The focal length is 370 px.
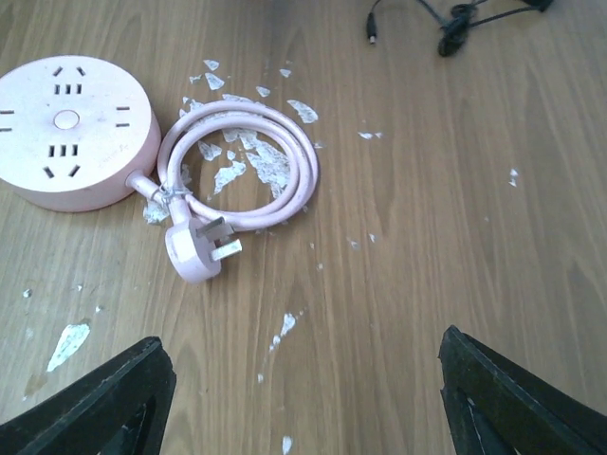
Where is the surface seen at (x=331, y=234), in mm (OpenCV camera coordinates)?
(18, 4, 255)

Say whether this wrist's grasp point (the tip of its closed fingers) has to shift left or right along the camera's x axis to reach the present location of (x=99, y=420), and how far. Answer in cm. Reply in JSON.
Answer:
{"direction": "left", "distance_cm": 3.6}

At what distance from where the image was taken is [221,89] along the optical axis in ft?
0.936

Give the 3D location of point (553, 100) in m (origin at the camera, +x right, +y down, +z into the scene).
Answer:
(0.225, -0.117, 0.333)

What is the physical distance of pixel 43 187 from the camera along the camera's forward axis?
210mm

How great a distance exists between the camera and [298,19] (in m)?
0.323

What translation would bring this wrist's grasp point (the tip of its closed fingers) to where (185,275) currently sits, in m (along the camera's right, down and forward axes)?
(-0.066, -0.007, 0.109)

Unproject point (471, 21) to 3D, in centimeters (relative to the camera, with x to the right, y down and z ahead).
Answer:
(16.1, -20.0, 35.4)

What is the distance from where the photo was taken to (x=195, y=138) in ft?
0.815

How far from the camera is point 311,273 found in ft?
0.800

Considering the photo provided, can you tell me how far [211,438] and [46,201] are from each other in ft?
0.554

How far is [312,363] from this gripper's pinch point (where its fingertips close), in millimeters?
137

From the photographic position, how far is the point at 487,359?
0.243 feet

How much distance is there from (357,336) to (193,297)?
0.344 feet

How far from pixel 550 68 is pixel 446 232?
8.52 inches

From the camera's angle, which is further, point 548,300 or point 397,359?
point 548,300

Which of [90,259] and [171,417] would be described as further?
[90,259]

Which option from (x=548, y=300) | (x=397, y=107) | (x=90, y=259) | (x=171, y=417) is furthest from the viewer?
(x=397, y=107)

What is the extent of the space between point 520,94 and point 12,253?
408 mm

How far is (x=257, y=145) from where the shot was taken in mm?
272

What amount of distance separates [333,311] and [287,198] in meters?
0.081

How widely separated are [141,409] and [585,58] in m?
0.465

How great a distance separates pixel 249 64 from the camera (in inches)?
11.71

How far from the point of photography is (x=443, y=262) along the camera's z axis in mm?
260

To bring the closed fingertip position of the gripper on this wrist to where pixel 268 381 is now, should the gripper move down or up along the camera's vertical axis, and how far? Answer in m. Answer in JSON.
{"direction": "down", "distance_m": 0.057}

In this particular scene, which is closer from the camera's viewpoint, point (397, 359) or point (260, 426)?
point (260, 426)

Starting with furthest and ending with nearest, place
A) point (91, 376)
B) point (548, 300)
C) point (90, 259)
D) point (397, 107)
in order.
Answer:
point (397, 107) → point (548, 300) → point (90, 259) → point (91, 376)
